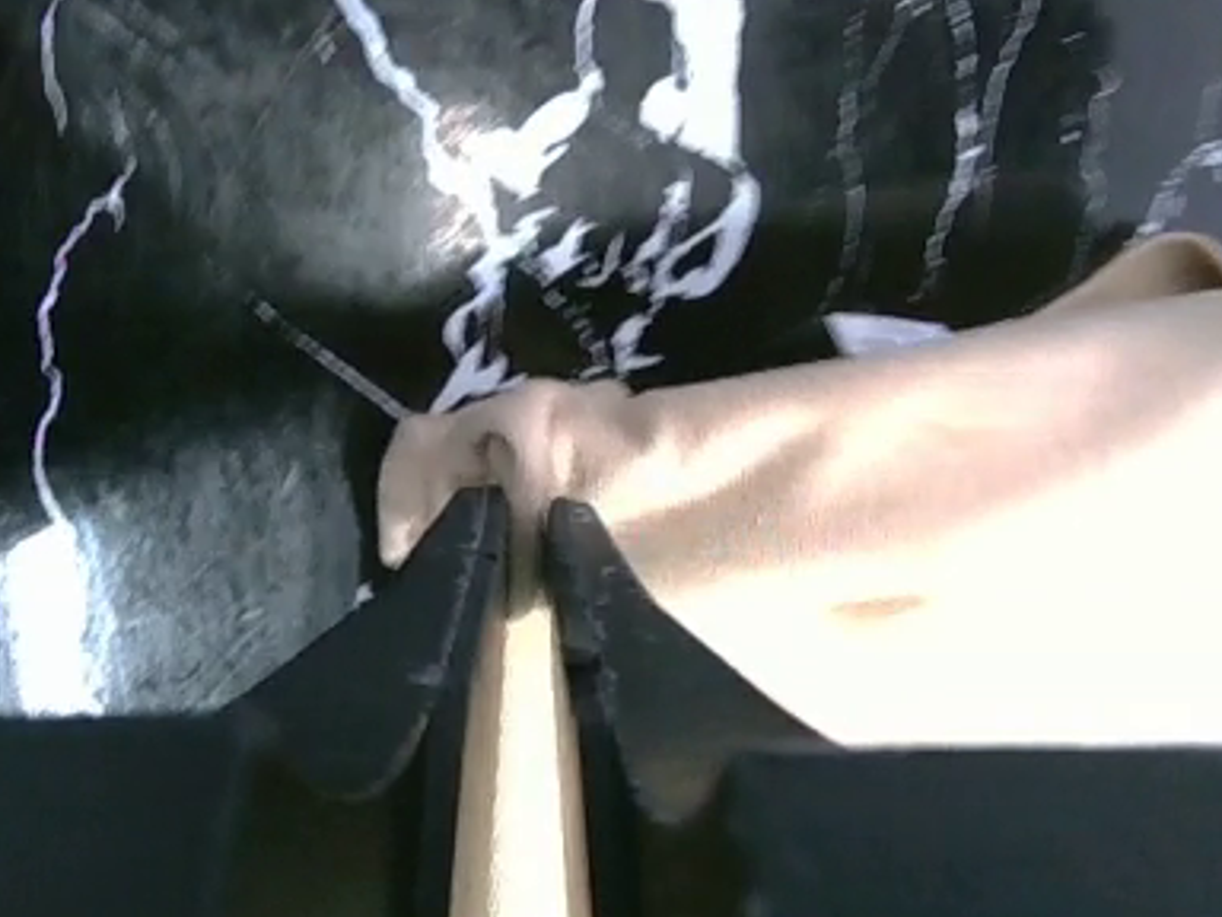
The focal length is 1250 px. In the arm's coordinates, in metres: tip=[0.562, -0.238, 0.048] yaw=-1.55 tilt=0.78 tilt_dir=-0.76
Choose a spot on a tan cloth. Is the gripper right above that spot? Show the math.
Tan cloth: at (1042, 530)
Where the gripper would land: (431, 454)
Offset right in the image: about 0.084 m
Offset up in the image: about -0.019 m
Image right, in the arm's axes = (cos(yaw), sin(yaw)) = (cos(-1.55), sin(-1.55)) = (0.021, -1.000)
Image up, in the arm's axes = (-sin(yaw), cos(yaw)) = (1.000, 0.021)
Move = offset right * image right + offset up * image up = 0.084 * (0.021, -1.000) + (-0.019) * (1.000, 0.021) = (-0.017, -0.084) m
Target = tip + move = (0.562, -0.238) + (-0.017, -0.084) = (0.545, -0.322) m
Length of the move = sqrt((-0.017)^2 + (-0.084)^2) = 0.086 m
Lined up (within 0.02 m)? 0.086 >= 0.02, so no
